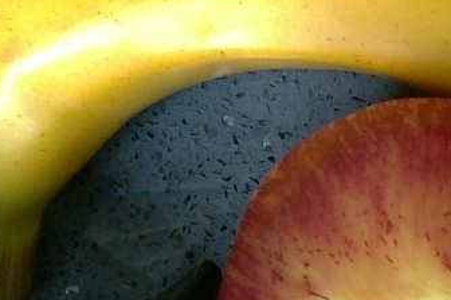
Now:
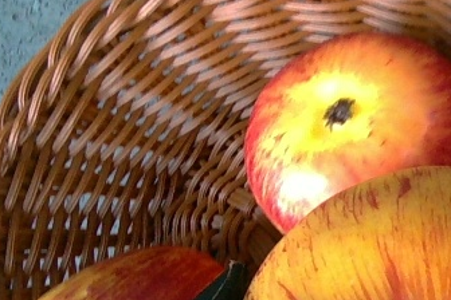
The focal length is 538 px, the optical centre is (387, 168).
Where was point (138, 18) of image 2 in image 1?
out of view
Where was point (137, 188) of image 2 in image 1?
out of view
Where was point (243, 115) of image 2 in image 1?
out of view
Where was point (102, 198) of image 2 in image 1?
out of view
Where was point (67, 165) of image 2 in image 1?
out of view
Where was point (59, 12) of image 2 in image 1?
out of view
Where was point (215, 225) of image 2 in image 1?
out of view
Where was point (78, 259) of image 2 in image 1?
out of view
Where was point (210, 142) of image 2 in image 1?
out of view
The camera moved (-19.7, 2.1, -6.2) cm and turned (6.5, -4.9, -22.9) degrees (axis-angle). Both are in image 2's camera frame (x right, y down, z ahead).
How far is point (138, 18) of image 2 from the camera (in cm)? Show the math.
In image 1: out of view, so can't triangulate
Estimated depth ≈ 17.2 cm
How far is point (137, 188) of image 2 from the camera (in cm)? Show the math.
In image 1: out of view, so can't triangulate
Estimated depth ≈ 20.9 cm
